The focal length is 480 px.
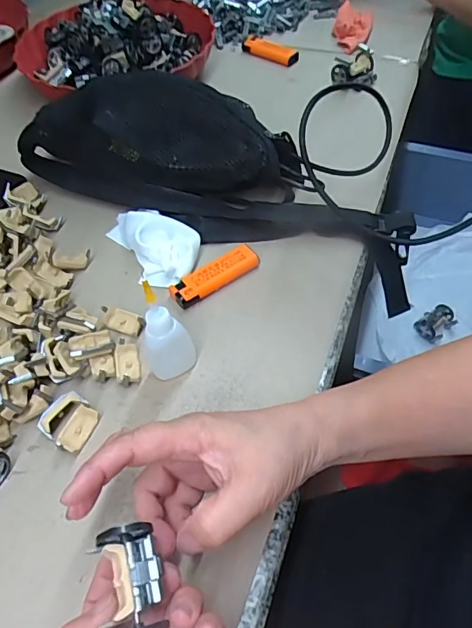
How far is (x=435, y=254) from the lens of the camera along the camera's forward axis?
76.3 cm

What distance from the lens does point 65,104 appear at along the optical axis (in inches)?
17.90

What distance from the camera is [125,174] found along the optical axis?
0.452m

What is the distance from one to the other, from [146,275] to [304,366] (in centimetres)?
16.0

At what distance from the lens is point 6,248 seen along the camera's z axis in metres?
0.420

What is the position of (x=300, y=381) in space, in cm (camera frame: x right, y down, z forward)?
(4.8, 5.0, 35.4)

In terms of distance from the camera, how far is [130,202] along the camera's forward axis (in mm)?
468

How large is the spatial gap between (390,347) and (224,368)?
367 mm

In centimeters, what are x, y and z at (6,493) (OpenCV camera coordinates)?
(-15.3, 12.0, 31.4)

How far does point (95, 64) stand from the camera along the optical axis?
0.581m

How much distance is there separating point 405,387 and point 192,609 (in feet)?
0.573

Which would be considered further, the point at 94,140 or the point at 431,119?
the point at 431,119

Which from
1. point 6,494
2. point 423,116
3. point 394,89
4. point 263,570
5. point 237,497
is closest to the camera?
point 237,497

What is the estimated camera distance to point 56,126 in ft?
1.484

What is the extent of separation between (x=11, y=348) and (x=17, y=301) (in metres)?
0.066

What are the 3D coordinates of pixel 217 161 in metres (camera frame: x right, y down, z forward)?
(-0.017, -0.138, 0.433)

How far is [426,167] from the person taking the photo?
742 mm

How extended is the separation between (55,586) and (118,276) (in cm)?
24.6

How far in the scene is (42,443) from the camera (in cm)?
33.4

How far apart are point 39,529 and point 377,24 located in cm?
77.8

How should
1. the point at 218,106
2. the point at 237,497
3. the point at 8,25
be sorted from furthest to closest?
the point at 8,25 > the point at 218,106 > the point at 237,497

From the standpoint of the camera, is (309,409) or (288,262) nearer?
(309,409)
